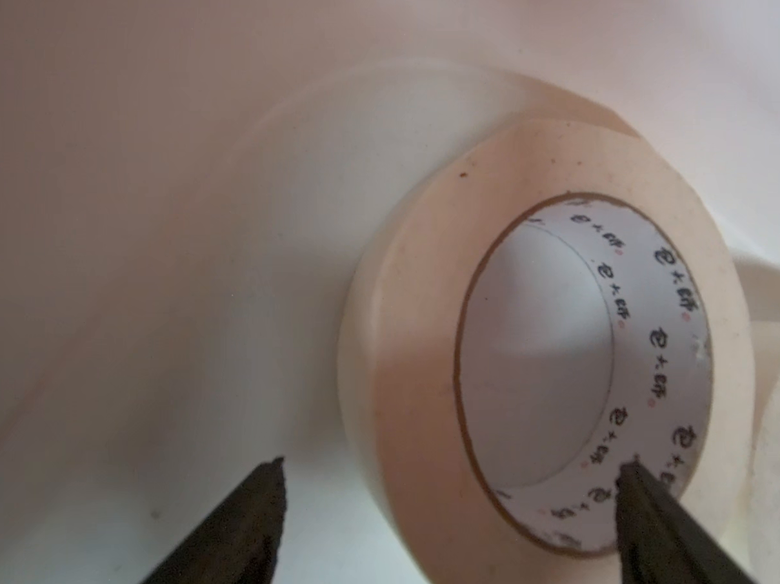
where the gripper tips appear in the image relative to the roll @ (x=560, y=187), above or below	Below.
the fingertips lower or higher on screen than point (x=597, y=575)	Higher.
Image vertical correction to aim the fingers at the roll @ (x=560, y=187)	Up.
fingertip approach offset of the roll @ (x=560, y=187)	4.3 cm.
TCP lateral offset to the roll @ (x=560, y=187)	3.0 cm right.
